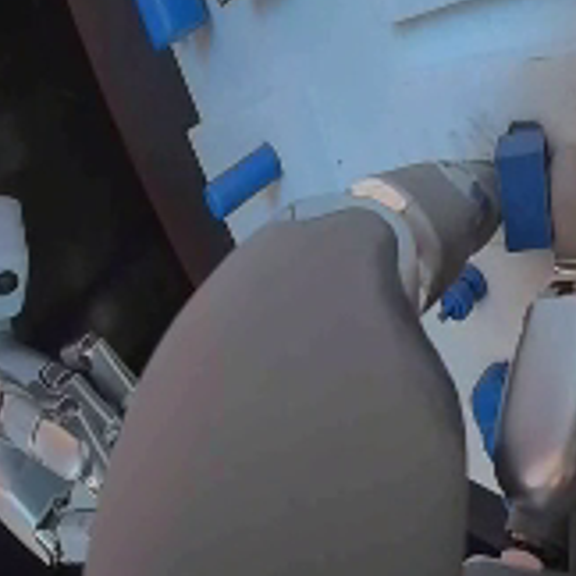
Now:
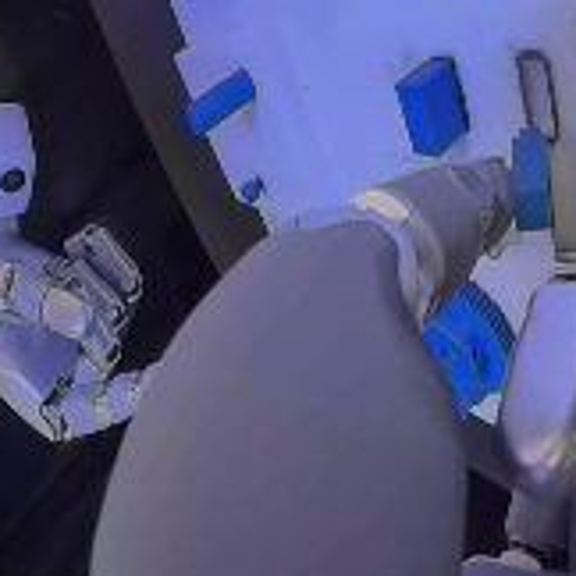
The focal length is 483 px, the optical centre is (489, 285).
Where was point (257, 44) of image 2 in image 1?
[285, 115]
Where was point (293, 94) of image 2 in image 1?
[325, 170]
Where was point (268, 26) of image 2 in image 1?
[298, 96]
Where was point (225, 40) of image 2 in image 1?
[247, 113]
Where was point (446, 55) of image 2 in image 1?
[531, 120]
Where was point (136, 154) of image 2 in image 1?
[146, 235]
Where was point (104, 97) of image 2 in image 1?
[113, 177]
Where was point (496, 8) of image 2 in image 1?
out of view
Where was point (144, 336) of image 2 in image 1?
hidden
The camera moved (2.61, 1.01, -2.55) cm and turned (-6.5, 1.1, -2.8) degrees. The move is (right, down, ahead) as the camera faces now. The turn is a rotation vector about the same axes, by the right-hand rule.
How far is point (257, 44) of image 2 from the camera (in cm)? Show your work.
In image 1: (285, 115)
Lens distortion: too large to triangulate
Estimated depth: about 22.4 cm
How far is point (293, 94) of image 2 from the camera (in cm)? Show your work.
In image 1: (325, 170)
Lens distortion: too large to triangulate
Estimated depth: about 23.7 cm
